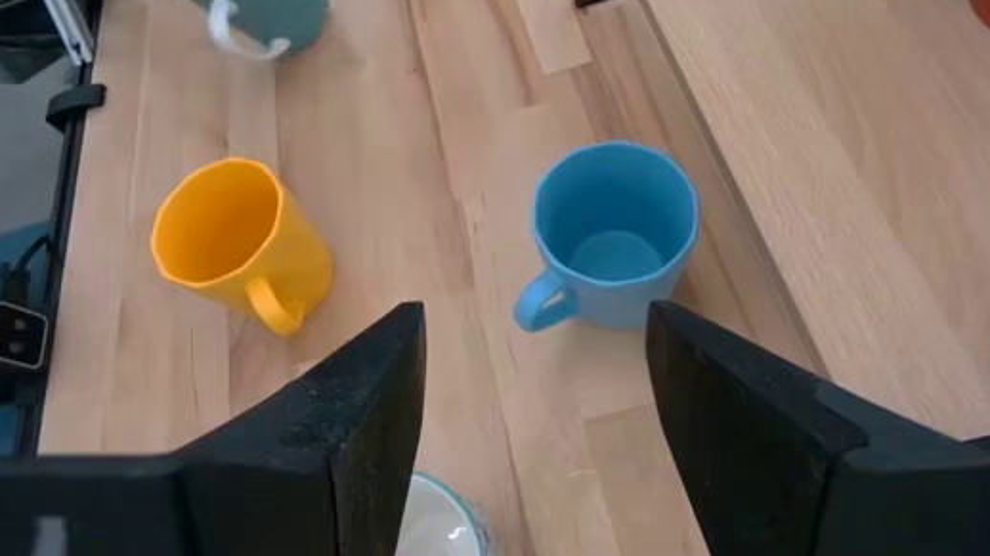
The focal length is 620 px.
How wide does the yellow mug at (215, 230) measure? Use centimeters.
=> 8.2
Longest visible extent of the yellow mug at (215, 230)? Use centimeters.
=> 11.9
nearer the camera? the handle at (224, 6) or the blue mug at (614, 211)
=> blue mug
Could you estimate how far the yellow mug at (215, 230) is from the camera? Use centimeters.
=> 42.3
